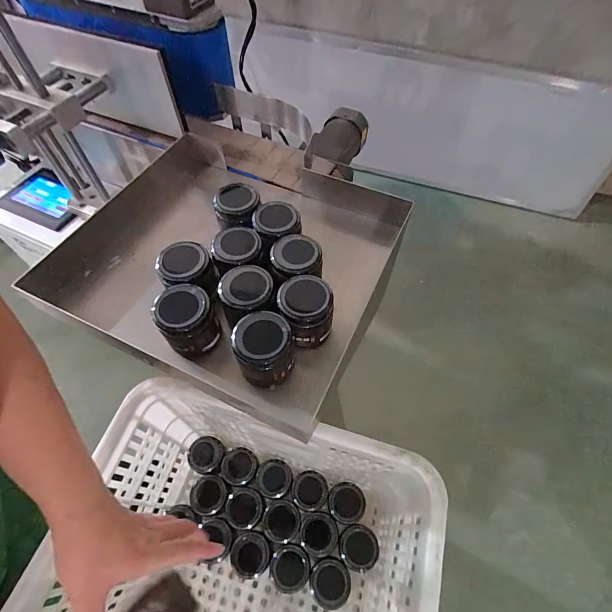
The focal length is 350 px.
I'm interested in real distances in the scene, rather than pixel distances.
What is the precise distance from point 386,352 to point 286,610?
0.717 metres

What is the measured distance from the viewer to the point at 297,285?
0.424 meters

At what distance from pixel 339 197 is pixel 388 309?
34.87 inches

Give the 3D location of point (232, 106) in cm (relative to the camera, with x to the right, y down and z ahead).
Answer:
(-13.8, -37.2, 66.6)

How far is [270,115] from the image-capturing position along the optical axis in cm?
62.9

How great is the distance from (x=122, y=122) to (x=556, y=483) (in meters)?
1.306

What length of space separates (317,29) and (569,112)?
924 millimetres

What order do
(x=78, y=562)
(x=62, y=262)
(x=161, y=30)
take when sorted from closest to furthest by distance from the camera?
(x=78, y=562) < (x=62, y=262) < (x=161, y=30)

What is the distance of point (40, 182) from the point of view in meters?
0.836

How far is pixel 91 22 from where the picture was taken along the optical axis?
601 mm

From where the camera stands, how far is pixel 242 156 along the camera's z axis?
663 millimetres

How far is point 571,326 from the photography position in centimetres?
119.5

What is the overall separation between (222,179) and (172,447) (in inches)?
18.93

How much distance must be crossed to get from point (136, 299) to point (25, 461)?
0.253 metres

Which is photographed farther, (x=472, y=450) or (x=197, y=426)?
(x=472, y=450)

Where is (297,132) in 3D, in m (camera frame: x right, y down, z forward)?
(-0.014, -0.308, 0.631)

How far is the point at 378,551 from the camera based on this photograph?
573mm

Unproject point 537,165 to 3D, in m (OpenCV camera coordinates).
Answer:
(0.913, -0.552, 1.394)

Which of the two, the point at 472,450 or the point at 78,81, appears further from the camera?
the point at 472,450

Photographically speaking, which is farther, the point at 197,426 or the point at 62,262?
the point at 197,426

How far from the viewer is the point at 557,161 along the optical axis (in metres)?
1.356

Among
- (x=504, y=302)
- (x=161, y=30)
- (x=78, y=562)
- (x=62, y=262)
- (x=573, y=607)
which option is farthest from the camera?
(x=504, y=302)

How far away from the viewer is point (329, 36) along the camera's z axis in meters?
1.273
